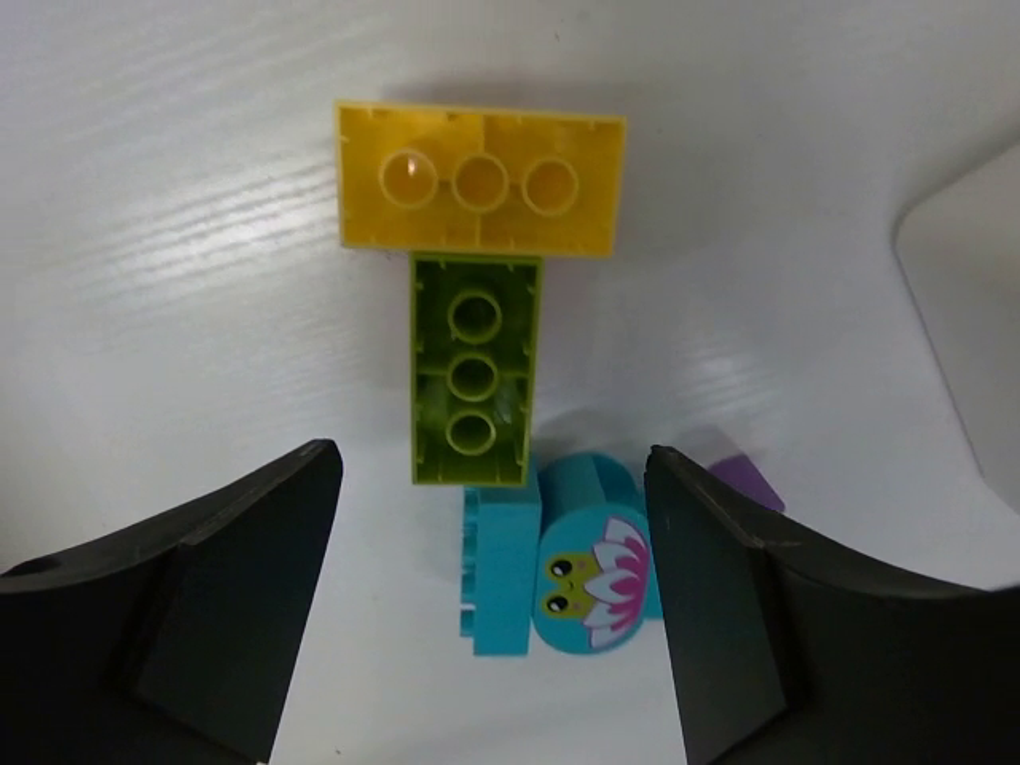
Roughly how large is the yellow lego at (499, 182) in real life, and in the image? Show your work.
Physical span ≈ 6.3 cm
Endpoints: (338, 174), (618, 188)
Span in pixels = √((618 − 338)² + (188 − 174)²) = 280 px
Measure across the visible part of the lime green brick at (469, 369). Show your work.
Physical span ≈ 3.1 cm
Endpoints: (412, 367), (533, 372)
Span in pixels = √((533 − 412)² + (372 − 367)²) = 121 px
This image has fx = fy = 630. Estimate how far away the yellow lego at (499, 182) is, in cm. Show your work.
Depth = focal length × physical span / span in pixels = 630 × 6.3 / 280 = 14.2 cm
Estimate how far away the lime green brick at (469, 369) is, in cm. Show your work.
Depth = focal length × physical span / span in pixels = 630 × 3.1 / 121 = 16.1 cm
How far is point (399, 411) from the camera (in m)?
0.209
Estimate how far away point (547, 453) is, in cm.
21.9
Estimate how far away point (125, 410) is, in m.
0.203
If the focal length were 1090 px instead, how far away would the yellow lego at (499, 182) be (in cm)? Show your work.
Depth = focal length × physical span / span in pixels = 1090 × 6.3 / 280 = 24.5 cm
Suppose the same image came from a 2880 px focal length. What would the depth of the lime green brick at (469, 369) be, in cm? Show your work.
Depth = focal length × physical span / span in pixels = 2880 × 3.1 / 121 = 73.8 cm
